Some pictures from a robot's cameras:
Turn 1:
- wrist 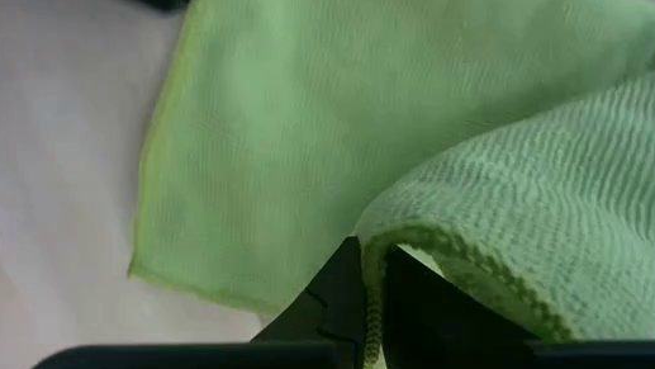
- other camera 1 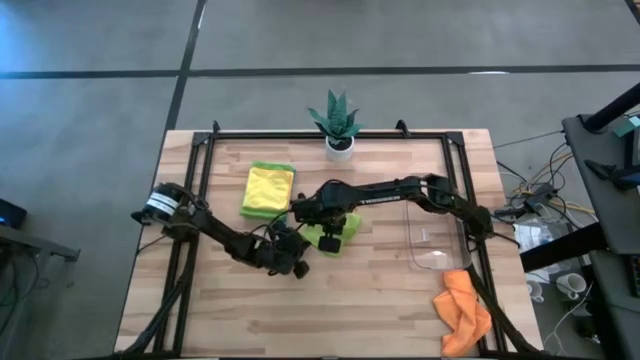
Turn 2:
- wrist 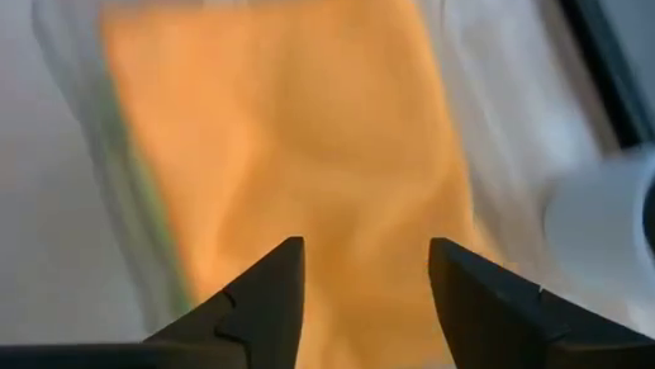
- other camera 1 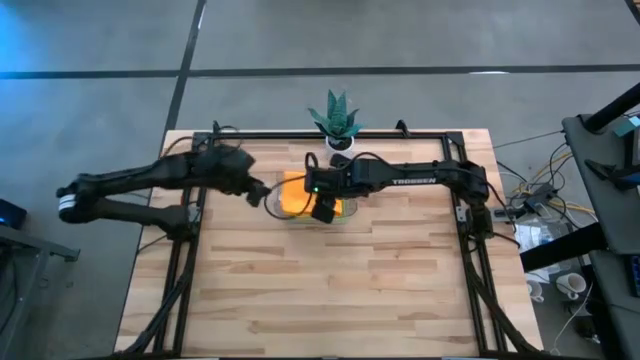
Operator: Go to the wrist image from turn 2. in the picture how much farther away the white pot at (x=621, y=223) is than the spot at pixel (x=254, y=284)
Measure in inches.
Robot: Close to 6.2 inches.
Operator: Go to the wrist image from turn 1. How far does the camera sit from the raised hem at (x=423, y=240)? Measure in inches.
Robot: About 3.3 inches from the camera.
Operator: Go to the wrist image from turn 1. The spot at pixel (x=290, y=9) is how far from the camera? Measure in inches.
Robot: Roughly 5.3 inches from the viewpoint.
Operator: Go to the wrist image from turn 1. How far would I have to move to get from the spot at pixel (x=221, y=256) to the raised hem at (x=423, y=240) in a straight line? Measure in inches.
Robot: Best guess: 3.9 inches.
